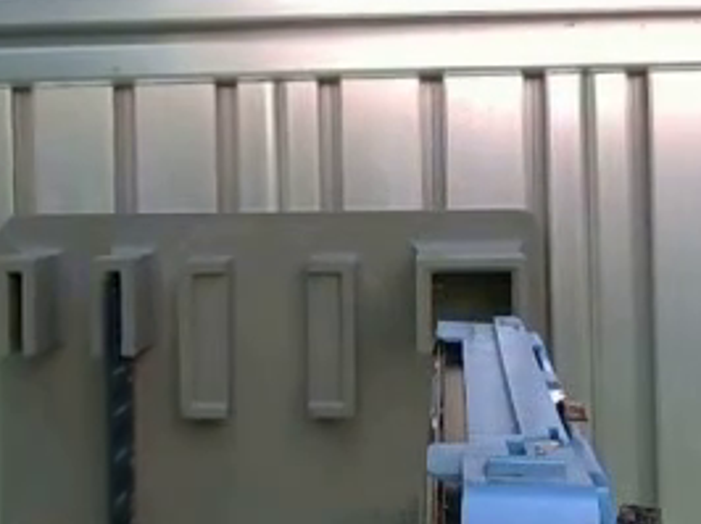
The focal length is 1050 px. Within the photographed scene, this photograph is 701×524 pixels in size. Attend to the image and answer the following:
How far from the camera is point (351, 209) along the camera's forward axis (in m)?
0.403

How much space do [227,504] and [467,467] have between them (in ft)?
0.909

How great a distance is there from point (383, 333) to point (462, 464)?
0.247 meters

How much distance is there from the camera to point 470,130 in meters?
0.397

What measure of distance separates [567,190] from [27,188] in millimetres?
208

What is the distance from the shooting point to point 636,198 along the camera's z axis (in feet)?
1.296

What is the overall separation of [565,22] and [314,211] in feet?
0.395

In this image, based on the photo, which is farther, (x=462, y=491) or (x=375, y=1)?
(x=375, y=1)

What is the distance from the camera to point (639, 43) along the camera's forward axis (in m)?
0.388

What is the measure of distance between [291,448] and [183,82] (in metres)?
0.145

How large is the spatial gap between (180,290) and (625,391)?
0.568ft

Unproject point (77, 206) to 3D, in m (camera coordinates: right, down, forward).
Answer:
(-0.104, -0.022, 0.412)

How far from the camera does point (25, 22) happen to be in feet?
1.329

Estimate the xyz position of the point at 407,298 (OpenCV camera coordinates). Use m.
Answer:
(0.022, 0.013, 0.396)

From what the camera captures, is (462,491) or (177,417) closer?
(462,491)

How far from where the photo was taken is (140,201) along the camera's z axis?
1.344 ft

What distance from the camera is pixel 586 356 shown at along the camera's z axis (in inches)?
15.81

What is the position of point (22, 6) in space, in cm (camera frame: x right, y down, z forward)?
(-12.6, -9.9, 40.4)

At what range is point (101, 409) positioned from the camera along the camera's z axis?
411 millimetres

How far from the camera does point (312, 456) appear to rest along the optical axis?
405mm
